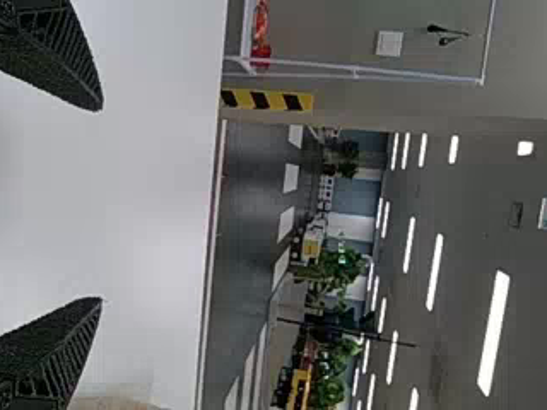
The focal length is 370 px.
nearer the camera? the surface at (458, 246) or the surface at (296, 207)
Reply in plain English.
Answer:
That would be the surface at (458, 246).
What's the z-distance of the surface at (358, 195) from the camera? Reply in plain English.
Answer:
Around 45.6 ft.
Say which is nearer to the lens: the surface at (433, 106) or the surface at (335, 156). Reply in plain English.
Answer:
The surface at (433, 106) is nearer the lens.
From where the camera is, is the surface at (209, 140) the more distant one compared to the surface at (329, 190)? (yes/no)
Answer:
No.
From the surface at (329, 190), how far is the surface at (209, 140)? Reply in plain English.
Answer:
roughly 44.8 ft
